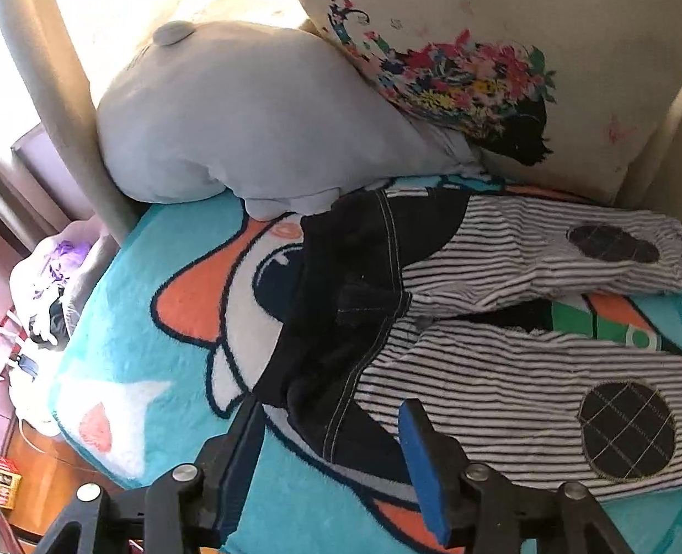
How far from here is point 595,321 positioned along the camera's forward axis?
0.23 m

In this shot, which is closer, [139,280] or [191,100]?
[191,100]

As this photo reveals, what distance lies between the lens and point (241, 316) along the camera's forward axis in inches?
11.15

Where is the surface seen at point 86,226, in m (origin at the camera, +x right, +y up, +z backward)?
(-0.775, 0.183, -0.826)

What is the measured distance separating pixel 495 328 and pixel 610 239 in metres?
0.18

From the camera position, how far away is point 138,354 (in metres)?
0.28

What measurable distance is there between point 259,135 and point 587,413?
35.6 cm

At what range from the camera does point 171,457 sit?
0.22m

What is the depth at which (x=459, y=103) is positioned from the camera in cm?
25.0

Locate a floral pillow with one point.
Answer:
[501, 47]

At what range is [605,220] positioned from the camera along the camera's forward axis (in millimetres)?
279

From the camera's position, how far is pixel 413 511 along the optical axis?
17.6cm

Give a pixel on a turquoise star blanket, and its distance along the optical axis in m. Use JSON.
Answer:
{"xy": [159, 334], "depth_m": 0.286}

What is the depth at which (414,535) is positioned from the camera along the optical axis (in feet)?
0.54

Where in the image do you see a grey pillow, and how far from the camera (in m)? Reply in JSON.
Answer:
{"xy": [252, 113], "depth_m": 0.273}

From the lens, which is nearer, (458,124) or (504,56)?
(504,56)

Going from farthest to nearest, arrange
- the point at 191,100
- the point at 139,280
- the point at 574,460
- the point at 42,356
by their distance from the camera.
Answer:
the point at 42,356, the point at 139,280, the point at 191,100, the point at 574,460

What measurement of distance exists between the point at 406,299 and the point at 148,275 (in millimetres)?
278

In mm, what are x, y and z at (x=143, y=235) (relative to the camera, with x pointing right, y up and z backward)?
(-250, 60, -379)

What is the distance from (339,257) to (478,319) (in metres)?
0.12
